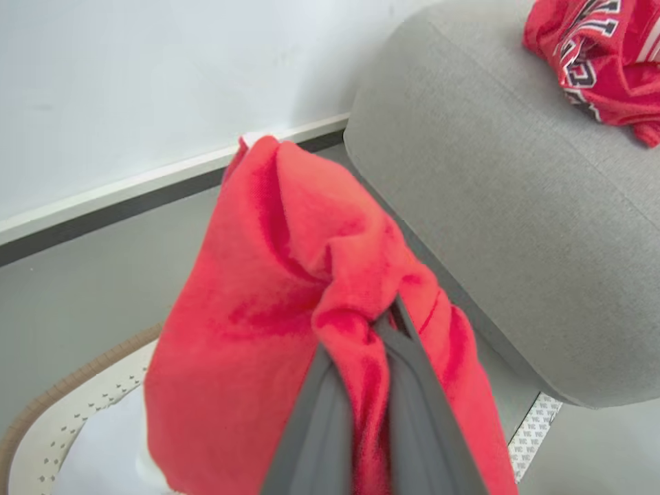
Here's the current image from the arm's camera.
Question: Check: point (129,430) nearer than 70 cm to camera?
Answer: yes

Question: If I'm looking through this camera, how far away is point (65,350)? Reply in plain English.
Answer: That's 41.9 cm.

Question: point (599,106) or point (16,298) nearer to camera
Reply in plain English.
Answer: Point (599,106), I think.

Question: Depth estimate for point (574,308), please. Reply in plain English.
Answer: 35.0 cm.

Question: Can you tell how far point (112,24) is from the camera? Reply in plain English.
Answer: Estimated at 33.9 cm.

